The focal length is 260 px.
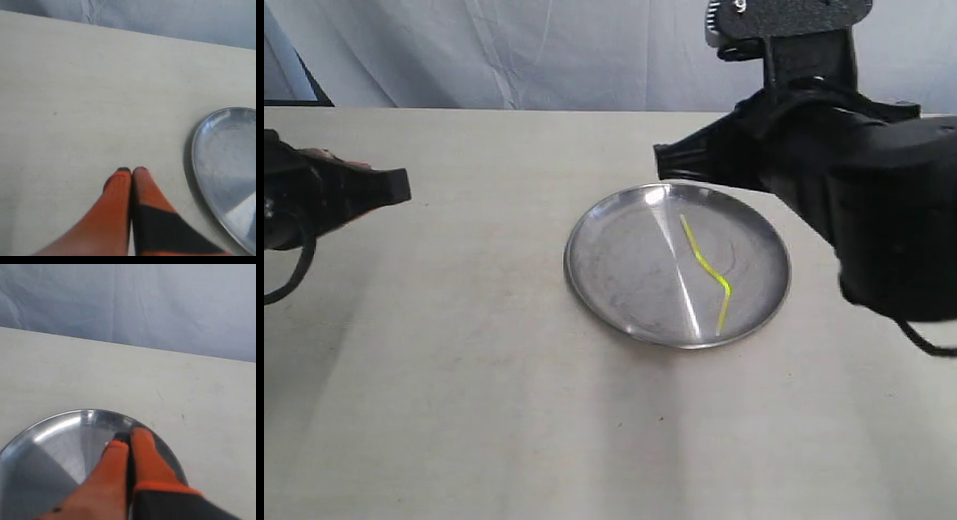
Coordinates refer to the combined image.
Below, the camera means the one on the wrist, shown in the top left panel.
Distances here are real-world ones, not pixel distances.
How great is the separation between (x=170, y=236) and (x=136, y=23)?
671 millimetres

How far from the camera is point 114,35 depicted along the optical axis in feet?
1.70

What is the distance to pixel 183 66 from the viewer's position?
1.673 feet

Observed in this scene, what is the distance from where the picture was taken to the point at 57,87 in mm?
409

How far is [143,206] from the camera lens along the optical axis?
8.5 centimetres

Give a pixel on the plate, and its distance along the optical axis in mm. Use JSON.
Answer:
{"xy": [227, 160], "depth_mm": 398}

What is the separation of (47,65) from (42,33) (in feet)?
0.28

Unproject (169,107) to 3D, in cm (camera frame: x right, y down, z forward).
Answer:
(6.9, -3.4, 43.8)

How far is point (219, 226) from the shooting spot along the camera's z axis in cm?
33.7

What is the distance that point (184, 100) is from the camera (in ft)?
1.50

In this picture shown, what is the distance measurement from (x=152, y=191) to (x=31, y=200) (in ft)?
0.82

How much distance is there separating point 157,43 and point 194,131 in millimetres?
219

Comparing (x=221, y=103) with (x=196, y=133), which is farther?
(x=221, y=103)

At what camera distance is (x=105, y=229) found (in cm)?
7.1

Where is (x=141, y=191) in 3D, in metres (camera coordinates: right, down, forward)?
(0.005, 0.022, 0.094)

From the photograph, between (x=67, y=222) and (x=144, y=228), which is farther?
(x=67, y=222)

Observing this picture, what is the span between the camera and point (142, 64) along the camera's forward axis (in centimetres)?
48.5

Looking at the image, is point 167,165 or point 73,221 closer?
point 73,221
